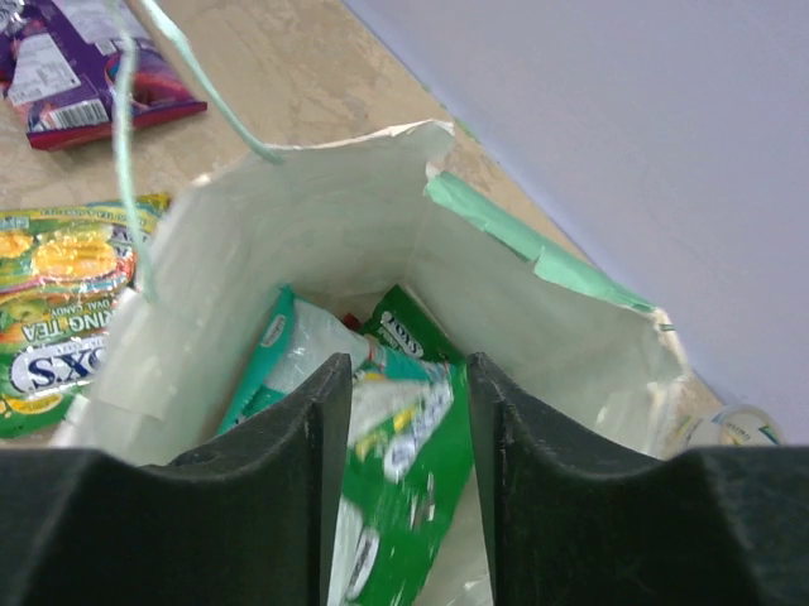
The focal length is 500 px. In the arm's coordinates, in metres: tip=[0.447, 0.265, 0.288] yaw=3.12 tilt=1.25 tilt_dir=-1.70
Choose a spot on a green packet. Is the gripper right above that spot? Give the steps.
Green packet: pixel (400, 325)
Where the gripper would land: (314, 439)
Gap right in the picture ≈ 0.054 m
Gap up in the picture ≈ 0.081 m
Picture right, in the arm's axes = (cos(yaw), sin(yaw)) = (cos(3.12), sin(3.12)) = (-1.000, 0.022)
Picture up, in the arm's axes = (-sin(yaw), cos(yaw)) = (-0.022, -1.000)
Move = gap right * picture right + gap up * picture up = 0.054 * (-1.000, 0.022) + 0.081 * (-0.022, -1.000) = (-0.056, -0.080) m
New position = tip + move = (0.447, 0.265) + (-0.056, -0.080) = (0.391, 0.185) m
Distance to move = sqrt((-0.056)^2 + (-0.080)^2) = 0.098 m
Lined up (within 0.02 m)? 0.098 >= 0.02, so no
